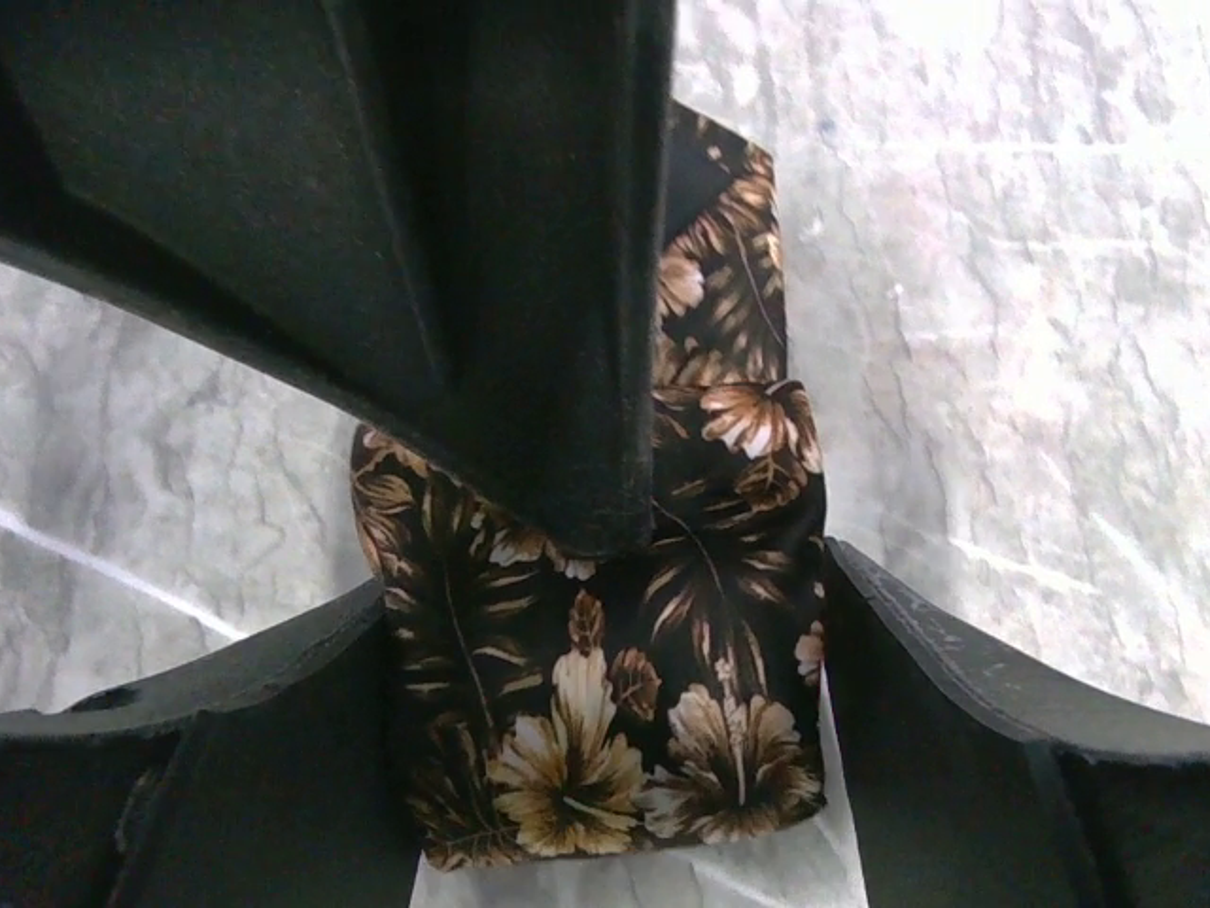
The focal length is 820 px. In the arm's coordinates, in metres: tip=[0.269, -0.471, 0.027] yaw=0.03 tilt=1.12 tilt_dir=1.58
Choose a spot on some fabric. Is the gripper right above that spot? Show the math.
Fabric: at (605, 685)
Going straight down, the gripper lands at: (645, 554)
Offset right in the picture ≈ -0.005 m
Offset up in the picture ≈ -0.022 m
Picture right, in the arm's axes = (cos(yaw), sin(yaw)) = (cos(0.03), sin(0.03)) = (1.000, 0.030)
Picture up, in the arm's axes = (-sin(yaw), cos(yaw)) = (-0.030, 1.000)
Move = offset right × picture right + offset up × picture up = -0.005 × (1.000, 0.030) + (-0.022) × (-0.030, 1.000) = (-0.004, -0.022) m
New position = tip + move = (0.269, -0.471) + (-0.004, -0.022) = (0.265, -0.493) m
Length of the move = √((-0.004)² + (-0.022)²) = 0.022 m
Lined up (within 0.02 m)? 0.022 ≥ 0.02, so no
